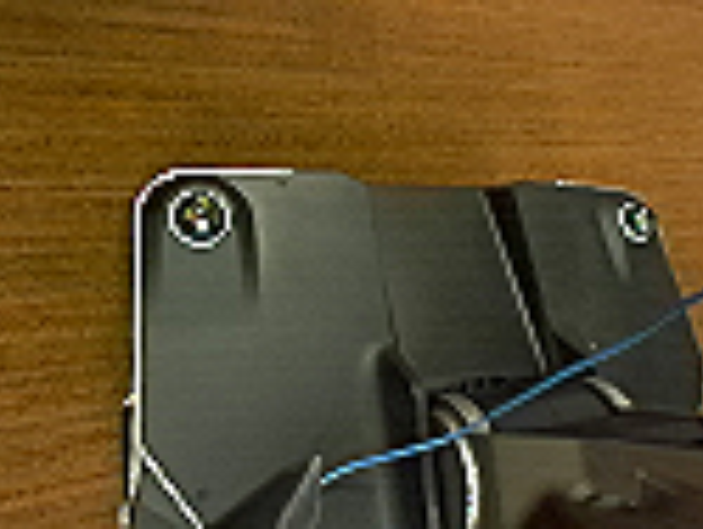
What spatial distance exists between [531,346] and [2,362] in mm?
638

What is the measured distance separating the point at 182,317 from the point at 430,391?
0.226m

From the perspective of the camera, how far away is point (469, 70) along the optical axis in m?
0.955

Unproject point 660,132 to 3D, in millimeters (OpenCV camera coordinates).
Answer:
(650, -279, 1029)

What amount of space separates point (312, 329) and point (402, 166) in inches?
15.71

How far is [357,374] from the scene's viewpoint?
471 millimetres

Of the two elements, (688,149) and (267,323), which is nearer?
(267,323)

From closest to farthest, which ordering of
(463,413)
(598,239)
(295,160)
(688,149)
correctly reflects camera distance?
1. (463,413)
2. (598,239)
3. (295,160)
4. (688,149)

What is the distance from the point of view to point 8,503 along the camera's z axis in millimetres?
623

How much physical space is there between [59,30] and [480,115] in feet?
2.278

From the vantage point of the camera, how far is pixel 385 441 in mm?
453

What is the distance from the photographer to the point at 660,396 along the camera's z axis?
58.0 centimetres

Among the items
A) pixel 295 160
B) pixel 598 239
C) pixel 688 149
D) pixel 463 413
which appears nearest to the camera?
pixel 463 413

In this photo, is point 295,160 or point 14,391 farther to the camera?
point 295,160

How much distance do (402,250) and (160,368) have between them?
27.7cm

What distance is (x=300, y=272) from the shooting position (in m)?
0.495

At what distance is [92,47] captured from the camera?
798 mm

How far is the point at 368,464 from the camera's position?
44.0 cm

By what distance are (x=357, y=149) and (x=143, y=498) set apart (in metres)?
0.550

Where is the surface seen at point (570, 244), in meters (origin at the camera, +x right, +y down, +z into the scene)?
(0.268, -0.024, 0.607)

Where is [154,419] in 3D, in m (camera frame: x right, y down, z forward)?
(-0.158, 0.125, 0.425)

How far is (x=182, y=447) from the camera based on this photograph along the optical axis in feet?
1.390

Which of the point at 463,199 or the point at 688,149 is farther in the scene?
the point at 688,149
